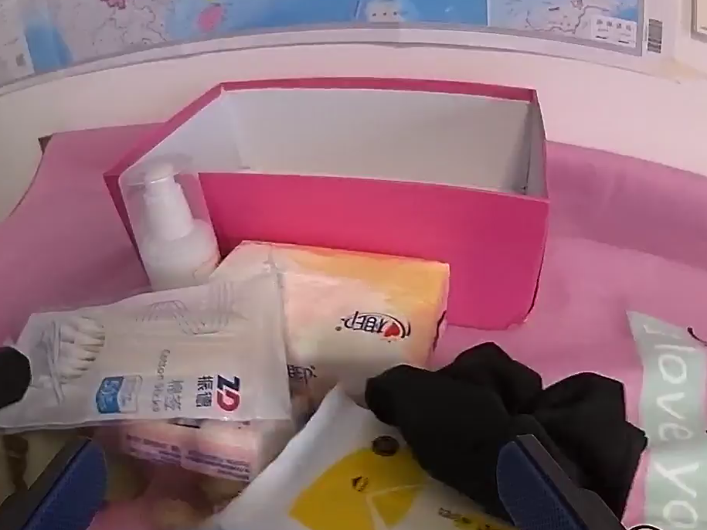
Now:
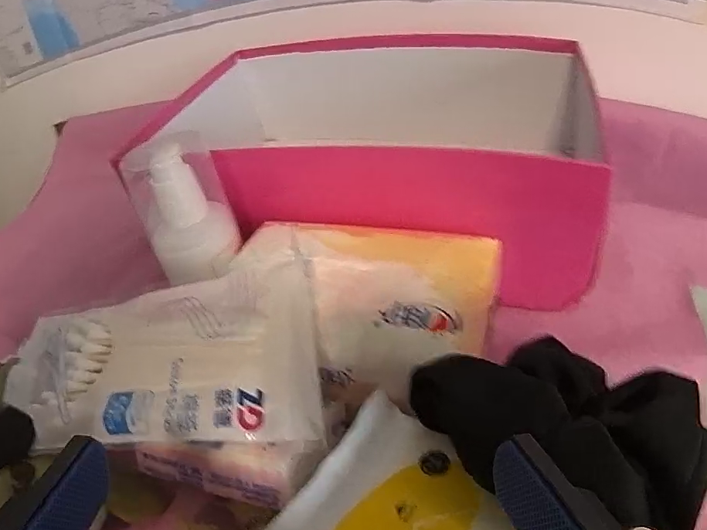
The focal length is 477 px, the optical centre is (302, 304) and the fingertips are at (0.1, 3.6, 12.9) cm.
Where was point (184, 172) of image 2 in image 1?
[174, 190]
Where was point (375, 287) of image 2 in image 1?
[338, 298]
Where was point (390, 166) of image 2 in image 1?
[353, 196]
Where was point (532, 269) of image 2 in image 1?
[478, 291]
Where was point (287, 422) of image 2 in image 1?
[259, 404]
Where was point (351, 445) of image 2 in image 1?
[313, 429]
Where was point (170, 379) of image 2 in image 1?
[158, 367]
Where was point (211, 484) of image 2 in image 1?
[188, 460]
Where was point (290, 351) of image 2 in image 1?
[264, 347]
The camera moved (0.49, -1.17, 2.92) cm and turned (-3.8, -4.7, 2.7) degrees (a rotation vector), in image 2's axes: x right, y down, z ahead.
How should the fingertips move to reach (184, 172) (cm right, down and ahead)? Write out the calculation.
Same point in image 1: (174, 190)
Lens distortion: small
With the camera's turn undone = (174, 190) rotated by (3.8, 4.7, -2.7) degrees = (207, 164)
Disparity in x = 207 − 184 = 23 px
Pixels from centre = 207 − 302 = -95 px
Depth = (focal length × move right − pixels from centre × move ahead) / disparity = (477 × 0.49 − (-95) × 2.92) / 23 = (233.73 − (-277.4)) / 23 = 511.13 / 23 = 22.2 cm
Right of the camera ≈ -5.8 cm
Down from the camera ≈ -6.4 cm
From the fingertips = (right, down, depth) − fingertips = (-5.8, -6.4, 22.2) − (0.1, 3.6, 12.9) = (-5.9, -10.0, 9.3) cm
Between the fingers? no
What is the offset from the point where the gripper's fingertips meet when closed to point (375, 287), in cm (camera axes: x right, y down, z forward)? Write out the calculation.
Same point in image 1: (338, 298)
Lens distortion: small
With the camera's turn undone = (338, 298) rotated by (3.8, 4.7, -2.7) degrees = (377, 263)
Disparity in y = 263 − 287 = -24 px
Pixels from centre = 263 − 304 = -41 px
Depth = (focal length × move down − pixels from centre × move ahead) / disparity = (477 × (-1.17) − (-41) × 2.92) / (-24) = (-558.09 − (-119.72)) / (-24) = -438.37 / (-24) = 18.3 cm
Right of the camera = (x − centre x) × depth / focal length = (375 − 302) × 18.3 / 477 = 2.8 cm
Down from the camera = (y − centre y) × depth / focal length = (287 − 304) × 18.3 / 477 = -0.7 cm
From the fingertips = (right, down, depth) − fingertips = (2.8, -0.7, 18.3) − (0.1, 3.6, 12.9) = (2.7, -4.3, 5.4) cm
Between the fingers? no
